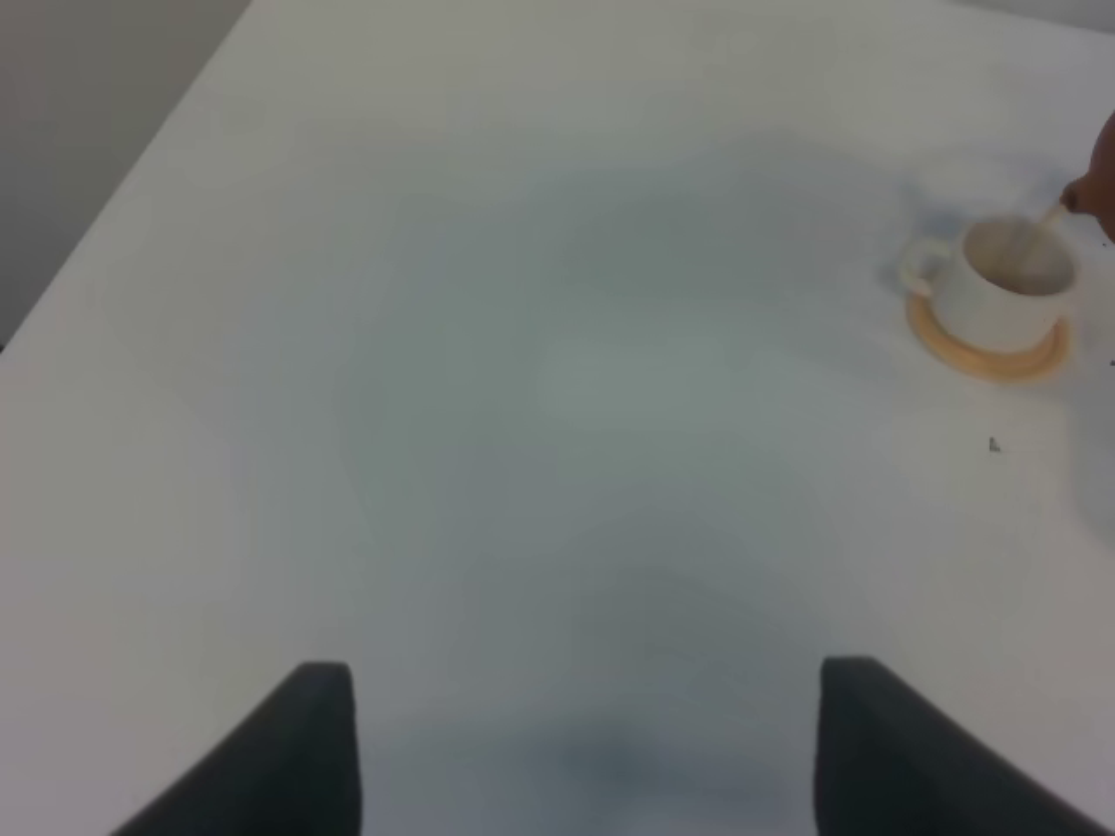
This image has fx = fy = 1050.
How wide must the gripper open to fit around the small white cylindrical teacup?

Probably around 2.4 in.

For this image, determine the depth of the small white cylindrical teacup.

Looks like 19.1 in.

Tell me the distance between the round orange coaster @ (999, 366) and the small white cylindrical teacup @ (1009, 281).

Estimated: 1.6 in.

